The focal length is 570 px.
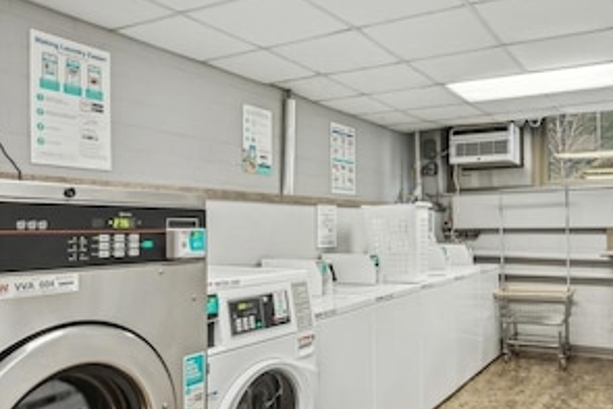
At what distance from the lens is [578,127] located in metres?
5.39

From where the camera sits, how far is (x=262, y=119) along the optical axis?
4.02 m

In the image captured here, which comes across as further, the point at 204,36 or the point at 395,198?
the point at 395,198

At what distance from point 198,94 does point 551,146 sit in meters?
3.67

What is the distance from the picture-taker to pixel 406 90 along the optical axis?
4208mm

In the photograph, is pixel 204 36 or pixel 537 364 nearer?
pixel 204 36

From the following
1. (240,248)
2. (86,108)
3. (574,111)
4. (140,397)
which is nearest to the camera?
(140,397)

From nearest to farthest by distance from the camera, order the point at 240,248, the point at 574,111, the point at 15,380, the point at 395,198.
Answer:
the point at 15,380, the point at 240,248, the point at 574,111, the point at 395,198

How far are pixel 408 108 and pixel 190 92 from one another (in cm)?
207

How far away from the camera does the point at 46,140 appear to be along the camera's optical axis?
2734mm

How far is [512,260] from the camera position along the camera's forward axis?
5704 mm

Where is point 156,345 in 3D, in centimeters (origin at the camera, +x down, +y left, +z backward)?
(33, 34, -134)

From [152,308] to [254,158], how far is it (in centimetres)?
265

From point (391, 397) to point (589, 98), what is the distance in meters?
2.85

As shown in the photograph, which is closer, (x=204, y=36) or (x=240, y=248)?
(x=204, y=36)

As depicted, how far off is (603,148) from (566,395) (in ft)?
8.07

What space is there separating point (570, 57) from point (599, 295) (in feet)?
9.39

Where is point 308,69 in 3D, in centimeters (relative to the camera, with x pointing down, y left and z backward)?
(-85, -3, -370)

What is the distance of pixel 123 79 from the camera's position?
3.09 metres

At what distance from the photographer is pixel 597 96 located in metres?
4.27

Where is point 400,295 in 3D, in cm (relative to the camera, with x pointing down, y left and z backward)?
(55, -57, -336)

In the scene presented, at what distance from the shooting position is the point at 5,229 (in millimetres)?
1104

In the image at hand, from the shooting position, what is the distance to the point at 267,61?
11.6ft
